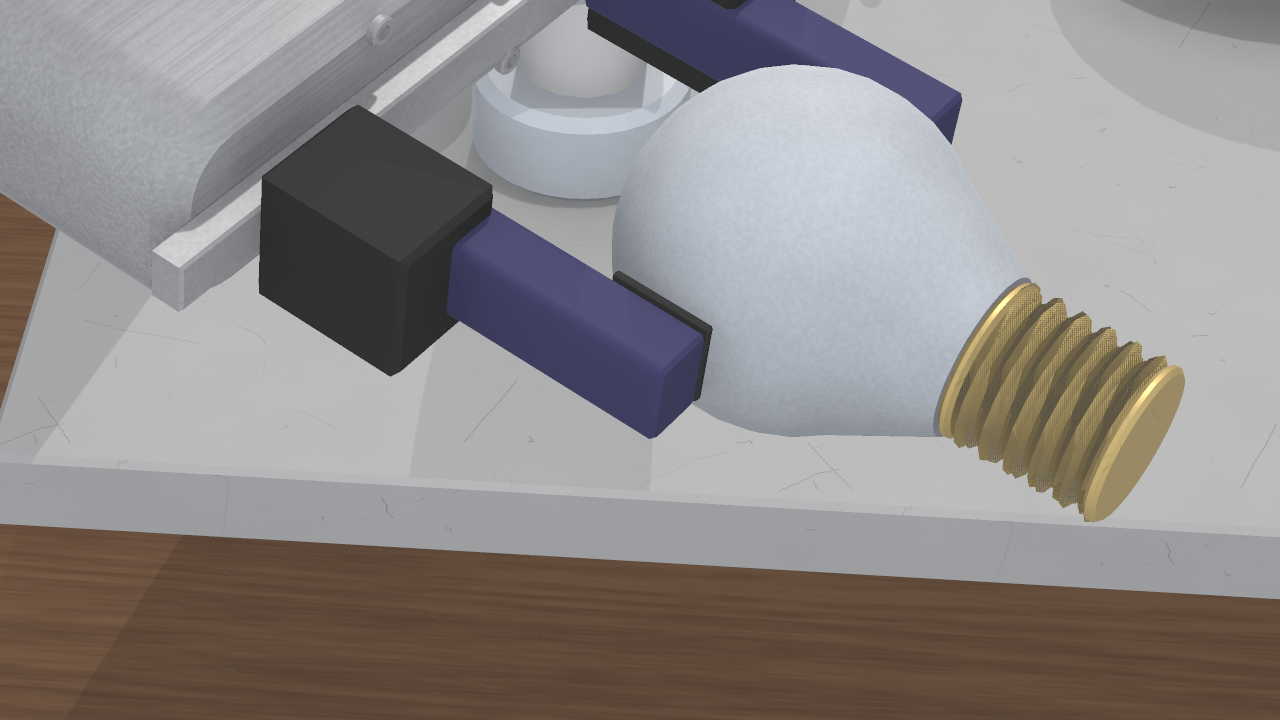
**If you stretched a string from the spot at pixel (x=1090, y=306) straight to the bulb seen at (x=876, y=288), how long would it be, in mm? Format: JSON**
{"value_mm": 636}

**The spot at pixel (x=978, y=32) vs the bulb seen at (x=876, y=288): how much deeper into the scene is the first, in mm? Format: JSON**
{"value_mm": 747}

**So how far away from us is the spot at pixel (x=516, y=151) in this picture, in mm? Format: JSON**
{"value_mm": 1094}

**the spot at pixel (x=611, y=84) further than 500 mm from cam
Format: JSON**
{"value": true}

